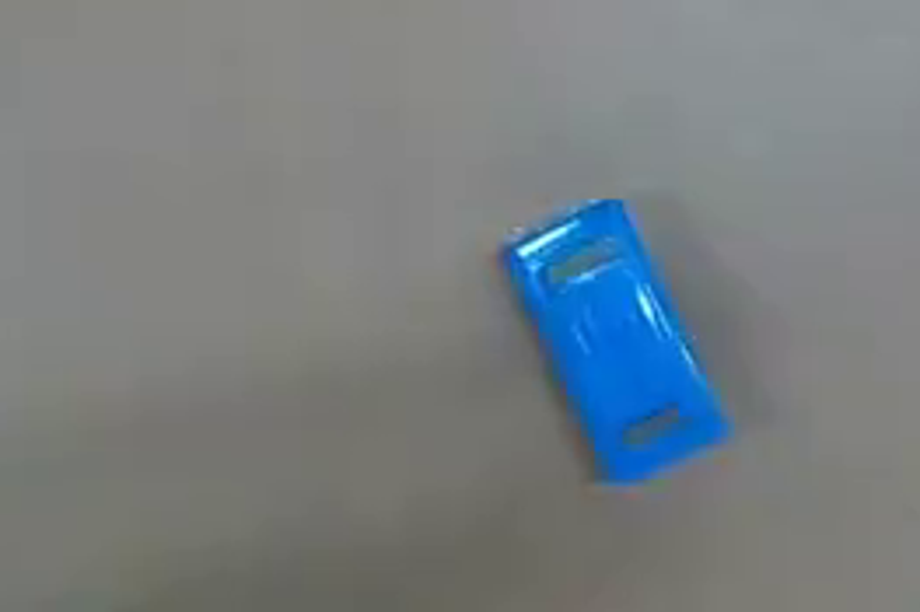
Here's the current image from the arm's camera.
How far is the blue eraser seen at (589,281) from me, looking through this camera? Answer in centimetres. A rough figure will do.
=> 54 centimetres
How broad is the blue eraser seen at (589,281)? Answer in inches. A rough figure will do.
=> 2 inches
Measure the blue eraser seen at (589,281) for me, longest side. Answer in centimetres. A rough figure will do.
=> 11 centimetres
